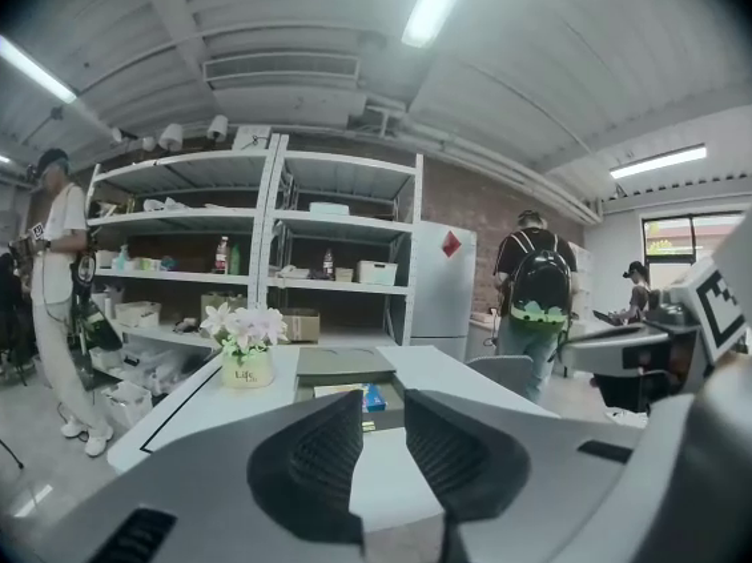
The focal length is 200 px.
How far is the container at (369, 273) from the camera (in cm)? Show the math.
True size: about 24.2 cm
Edge pixels: (357, 271), (394, 274)
Size in pixels = sqrt((394 - 357)^2 + (274 - 271)^2) = 37 px
Depth = focal length * true size / size in pixels = 200 * 24.2 / 37 = 130.8 cm
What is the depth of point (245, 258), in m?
1.627
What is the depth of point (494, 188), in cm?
216.7
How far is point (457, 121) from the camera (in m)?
1.668
